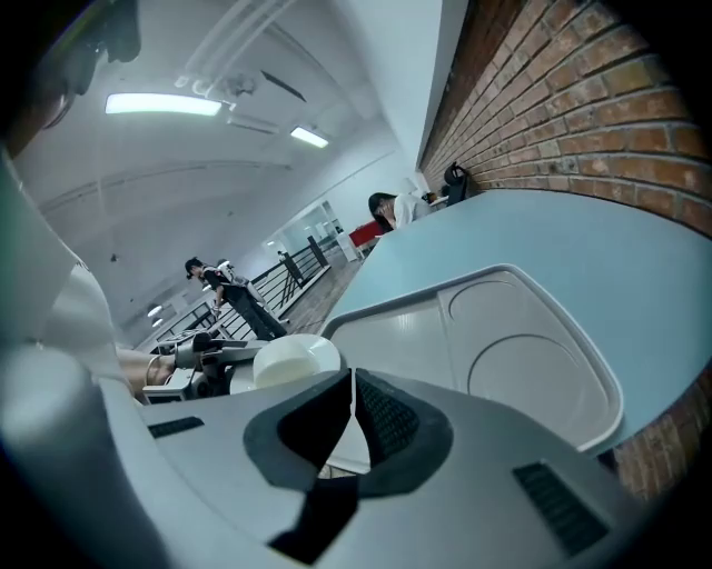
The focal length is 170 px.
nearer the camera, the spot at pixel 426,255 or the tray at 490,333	the tray at 490,333
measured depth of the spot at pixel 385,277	0.480 m
